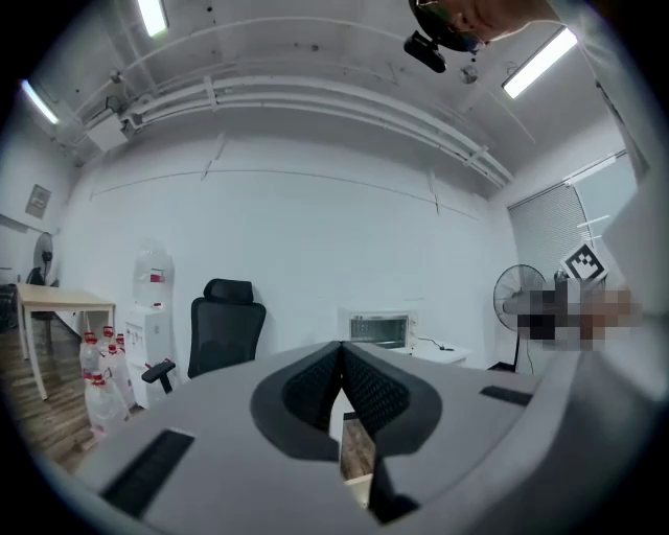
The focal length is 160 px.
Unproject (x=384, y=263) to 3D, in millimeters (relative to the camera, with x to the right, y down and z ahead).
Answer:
(399, -8, 1302)

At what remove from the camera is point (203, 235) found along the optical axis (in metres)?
1.04

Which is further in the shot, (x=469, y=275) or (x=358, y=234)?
(x=469, y=275)

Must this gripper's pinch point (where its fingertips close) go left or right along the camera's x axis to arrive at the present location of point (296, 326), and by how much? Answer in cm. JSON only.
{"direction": "left", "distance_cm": 30.5}

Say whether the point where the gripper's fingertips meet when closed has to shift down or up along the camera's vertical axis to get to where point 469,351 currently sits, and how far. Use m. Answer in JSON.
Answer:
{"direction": "down", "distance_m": 0.466}

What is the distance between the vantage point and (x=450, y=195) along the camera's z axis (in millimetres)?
1672

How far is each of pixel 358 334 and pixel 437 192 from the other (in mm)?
1878

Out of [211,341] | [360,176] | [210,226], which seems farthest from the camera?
[360,176]

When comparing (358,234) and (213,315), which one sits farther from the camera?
(358,234)

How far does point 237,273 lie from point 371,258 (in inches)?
41.66

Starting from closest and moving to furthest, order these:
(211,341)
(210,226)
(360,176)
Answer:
(211,341) → (210,226) → (360,176)

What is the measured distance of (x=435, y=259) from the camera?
1428 millimetres

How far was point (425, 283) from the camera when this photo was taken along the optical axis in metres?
1.36

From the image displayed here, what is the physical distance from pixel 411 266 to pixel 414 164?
52.14 inches

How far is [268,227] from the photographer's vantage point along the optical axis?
1.16 metres

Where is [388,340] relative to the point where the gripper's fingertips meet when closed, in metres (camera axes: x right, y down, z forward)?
(0.259, 0.341, 0.642)

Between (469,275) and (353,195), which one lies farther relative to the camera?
(469,275)

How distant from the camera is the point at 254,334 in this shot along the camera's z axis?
90.0 centimetres

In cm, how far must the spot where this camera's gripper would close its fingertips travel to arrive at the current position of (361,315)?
66.8

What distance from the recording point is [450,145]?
1.28 metres

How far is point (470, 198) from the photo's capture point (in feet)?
5.89

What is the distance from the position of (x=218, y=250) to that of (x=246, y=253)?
0.764ft

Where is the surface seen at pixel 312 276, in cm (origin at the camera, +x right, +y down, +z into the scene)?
(-18.9, 8.7, 116.7)

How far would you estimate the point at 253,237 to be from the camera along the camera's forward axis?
3.683 feet

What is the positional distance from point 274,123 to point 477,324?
3308 mm

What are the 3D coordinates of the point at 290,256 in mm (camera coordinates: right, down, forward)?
(-356, -63, 1158)

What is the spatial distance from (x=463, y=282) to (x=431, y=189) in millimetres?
1145
